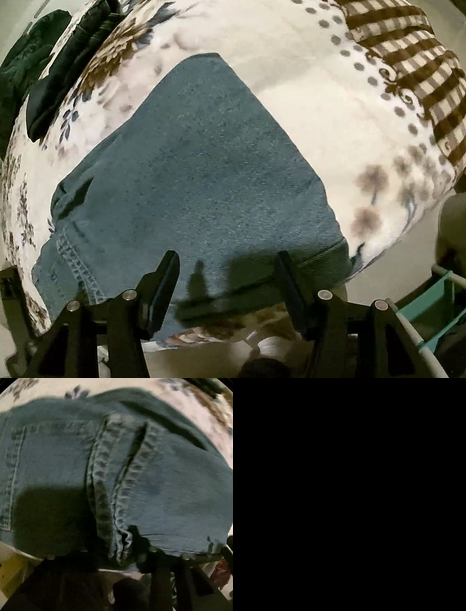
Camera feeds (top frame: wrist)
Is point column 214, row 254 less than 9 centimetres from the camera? no
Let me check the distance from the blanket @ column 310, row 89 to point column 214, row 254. The distance is about 151 millimetres.
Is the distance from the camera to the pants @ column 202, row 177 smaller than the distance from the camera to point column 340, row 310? no
